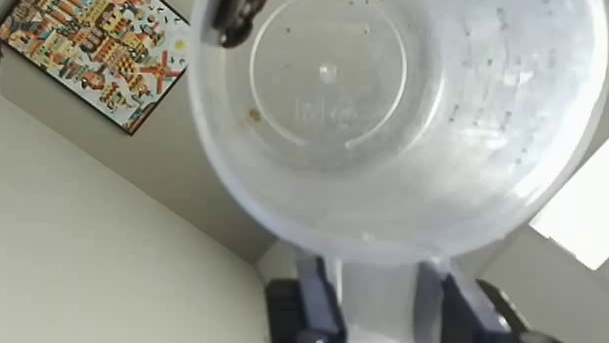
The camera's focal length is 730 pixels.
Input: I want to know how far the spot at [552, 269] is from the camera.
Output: The camera is 2597mm from the spot at [552, 269].
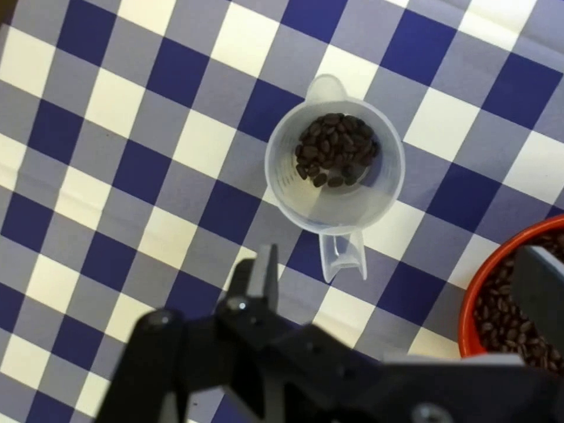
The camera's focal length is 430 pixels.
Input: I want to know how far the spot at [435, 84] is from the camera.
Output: The camera is 311mm from the spot at [435, 84].
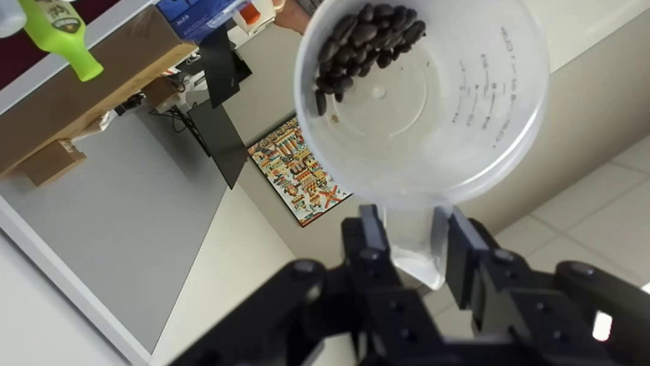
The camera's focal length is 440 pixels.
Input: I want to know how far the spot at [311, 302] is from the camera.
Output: The camera is 112mm from the spot at [311, 302].
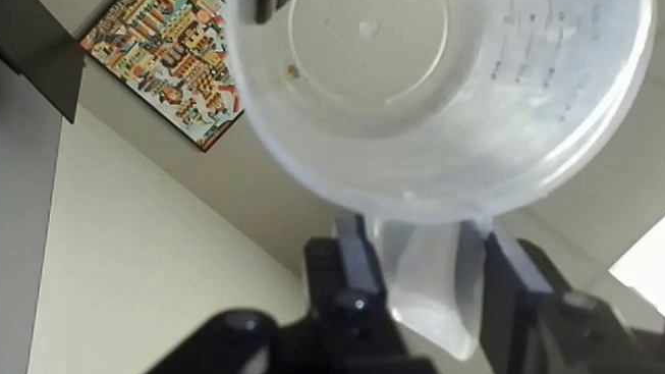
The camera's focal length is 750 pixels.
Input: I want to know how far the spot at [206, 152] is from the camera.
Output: The camera is 3584mm from the spot at [206, 152].
